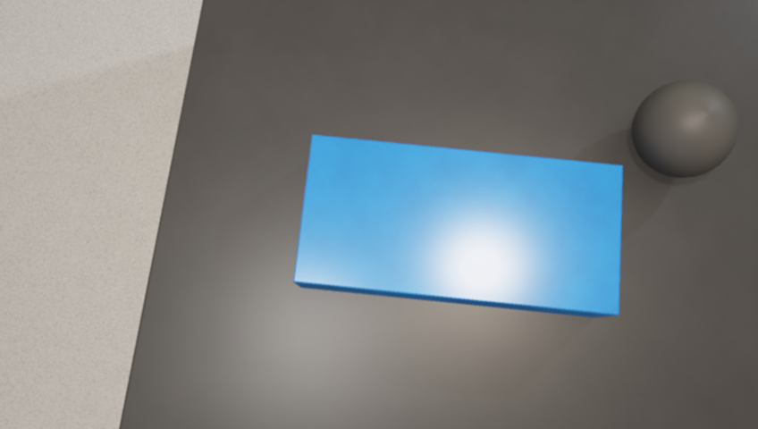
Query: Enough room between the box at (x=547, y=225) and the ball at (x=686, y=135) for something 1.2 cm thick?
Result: yes
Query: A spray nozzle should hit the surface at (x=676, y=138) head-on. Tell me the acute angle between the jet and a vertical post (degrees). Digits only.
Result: 43
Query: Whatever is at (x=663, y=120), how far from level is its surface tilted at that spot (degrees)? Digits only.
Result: 49
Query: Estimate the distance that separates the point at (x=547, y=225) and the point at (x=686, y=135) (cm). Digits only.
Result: 10.5
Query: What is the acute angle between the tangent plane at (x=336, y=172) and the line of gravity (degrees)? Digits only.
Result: 90
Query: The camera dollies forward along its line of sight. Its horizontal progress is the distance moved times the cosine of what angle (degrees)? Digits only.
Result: 79
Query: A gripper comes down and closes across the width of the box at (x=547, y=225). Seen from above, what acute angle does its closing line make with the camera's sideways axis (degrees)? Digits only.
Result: 87
